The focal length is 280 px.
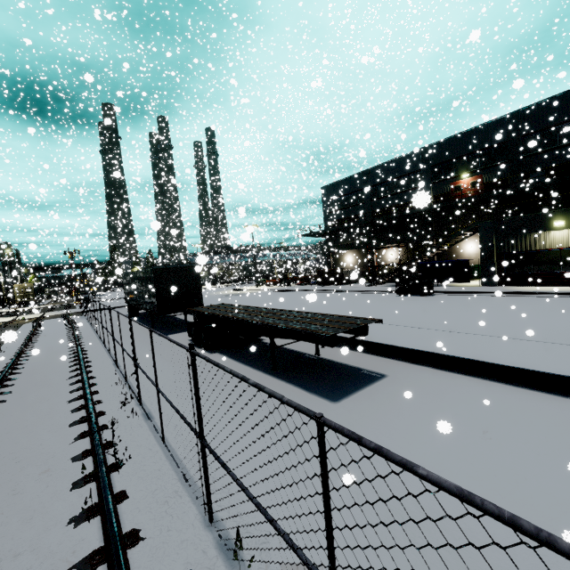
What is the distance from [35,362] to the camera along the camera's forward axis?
1125cm

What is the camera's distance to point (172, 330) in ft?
58.1

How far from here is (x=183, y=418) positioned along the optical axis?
3.76m

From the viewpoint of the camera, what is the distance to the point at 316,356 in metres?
10.2

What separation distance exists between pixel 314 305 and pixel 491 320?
1132 cm

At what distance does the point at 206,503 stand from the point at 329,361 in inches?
265

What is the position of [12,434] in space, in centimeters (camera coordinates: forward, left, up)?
(569, 545, -298)

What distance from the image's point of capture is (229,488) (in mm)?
3877

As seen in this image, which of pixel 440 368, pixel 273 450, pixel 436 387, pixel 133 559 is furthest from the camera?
pixel 440 368

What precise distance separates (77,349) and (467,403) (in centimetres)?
1451

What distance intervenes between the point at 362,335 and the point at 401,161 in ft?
110

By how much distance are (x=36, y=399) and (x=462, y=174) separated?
36360mm

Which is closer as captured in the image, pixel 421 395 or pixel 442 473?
pixel 442 473

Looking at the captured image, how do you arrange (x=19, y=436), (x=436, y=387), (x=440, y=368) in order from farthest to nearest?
(x=440, y=368) > (x=436, y=387) > (x=19, y=436)

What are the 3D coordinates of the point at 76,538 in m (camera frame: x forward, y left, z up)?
(3.21, 2.36, -2.86)

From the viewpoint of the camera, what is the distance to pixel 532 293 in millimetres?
17312

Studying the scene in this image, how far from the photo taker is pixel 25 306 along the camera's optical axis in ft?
169

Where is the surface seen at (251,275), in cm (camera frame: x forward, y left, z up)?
(6712, 787, 220)

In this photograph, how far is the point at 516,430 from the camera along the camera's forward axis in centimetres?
508

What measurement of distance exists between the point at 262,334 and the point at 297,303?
14.3m

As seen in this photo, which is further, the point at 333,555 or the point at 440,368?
the point at 440,368

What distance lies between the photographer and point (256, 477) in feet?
13.3

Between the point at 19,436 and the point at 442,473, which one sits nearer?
the point at 442,473
